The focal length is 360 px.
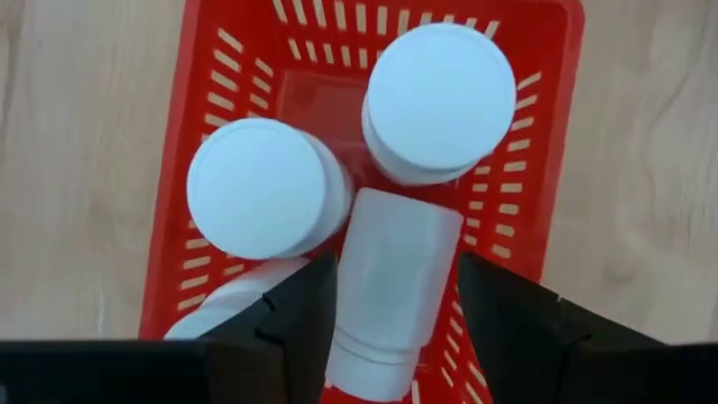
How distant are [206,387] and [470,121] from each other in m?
0.073

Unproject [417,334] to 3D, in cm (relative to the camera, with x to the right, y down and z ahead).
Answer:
(1.7, 4.0, 11.0)

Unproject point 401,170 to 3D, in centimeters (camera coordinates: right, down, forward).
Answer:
(1.0, -0.8, 9.2)

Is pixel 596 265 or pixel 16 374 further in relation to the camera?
pixel 596 265

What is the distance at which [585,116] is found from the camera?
0.503 ft

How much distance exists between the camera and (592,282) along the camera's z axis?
155 millimetres

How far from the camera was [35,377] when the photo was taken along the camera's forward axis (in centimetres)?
3.6

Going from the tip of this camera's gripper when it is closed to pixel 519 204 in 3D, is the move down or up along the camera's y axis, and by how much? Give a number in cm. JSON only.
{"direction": "up", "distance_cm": 1.8}

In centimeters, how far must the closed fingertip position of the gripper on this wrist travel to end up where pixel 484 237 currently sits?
3.7

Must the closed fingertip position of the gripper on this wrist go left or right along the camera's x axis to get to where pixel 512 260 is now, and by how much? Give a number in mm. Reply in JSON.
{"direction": "right", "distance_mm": 34}

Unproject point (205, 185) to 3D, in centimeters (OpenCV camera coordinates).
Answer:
(-3.7, -0.4, 8.6)

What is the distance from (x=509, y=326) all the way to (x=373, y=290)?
41mm

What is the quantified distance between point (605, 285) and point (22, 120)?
273mm

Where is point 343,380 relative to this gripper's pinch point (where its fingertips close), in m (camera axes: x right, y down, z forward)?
(-0.016, 0.036, 0.002)

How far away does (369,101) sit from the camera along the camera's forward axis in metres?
0.084

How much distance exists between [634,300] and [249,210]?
164 mm

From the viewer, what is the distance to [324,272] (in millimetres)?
89

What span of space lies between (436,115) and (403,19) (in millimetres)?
51

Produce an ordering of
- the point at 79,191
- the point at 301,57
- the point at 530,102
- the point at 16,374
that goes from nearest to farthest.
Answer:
1. the point at 16,374
2. the point at 530,102
3. the point at 301,57
4. the point at 79,191

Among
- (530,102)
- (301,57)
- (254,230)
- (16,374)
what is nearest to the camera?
(16,374)

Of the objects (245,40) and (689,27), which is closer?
(245,40)

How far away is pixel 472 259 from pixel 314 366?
0.049 m

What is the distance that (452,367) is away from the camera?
134 mm

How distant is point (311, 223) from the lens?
0.283 feet

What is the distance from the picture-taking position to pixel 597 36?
0.152 metres

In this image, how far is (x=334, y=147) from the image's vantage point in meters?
0.158

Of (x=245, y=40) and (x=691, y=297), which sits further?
(x=691, y=297)
